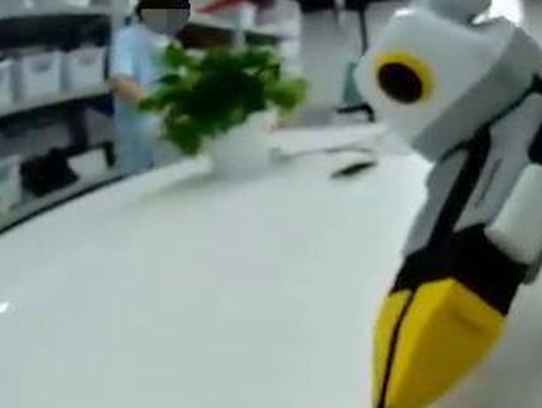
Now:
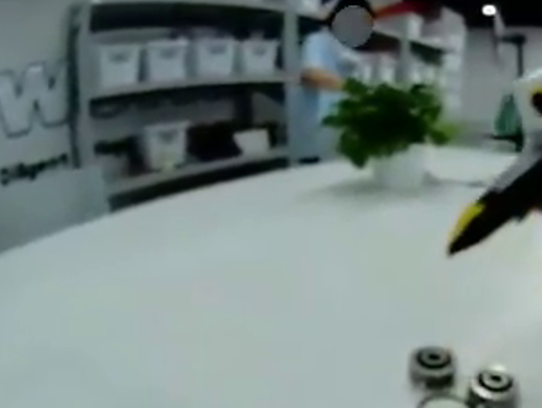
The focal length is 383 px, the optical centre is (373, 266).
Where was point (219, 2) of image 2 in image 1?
[44, 13]
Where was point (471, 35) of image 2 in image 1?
[307, 18]
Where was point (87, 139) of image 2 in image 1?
out of view
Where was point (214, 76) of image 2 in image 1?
[41, 96]
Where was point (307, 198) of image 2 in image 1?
[134, 205]
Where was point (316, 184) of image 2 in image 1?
[147, 188]
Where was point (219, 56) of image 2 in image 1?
[46, 73]
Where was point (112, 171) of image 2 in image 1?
out of view
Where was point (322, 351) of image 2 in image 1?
out of view
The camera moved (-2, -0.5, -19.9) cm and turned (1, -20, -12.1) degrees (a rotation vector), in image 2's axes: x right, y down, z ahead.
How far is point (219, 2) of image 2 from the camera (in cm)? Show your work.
Match in image 1: (44, 13)
Lens distortion: too large to triangulate
Depth ≈ 184.7 cm
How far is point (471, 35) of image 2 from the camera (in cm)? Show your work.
Match in image 1: (307, 18)
Lens distortion: too large to triangulate
Depth ≈ 463.2 cm
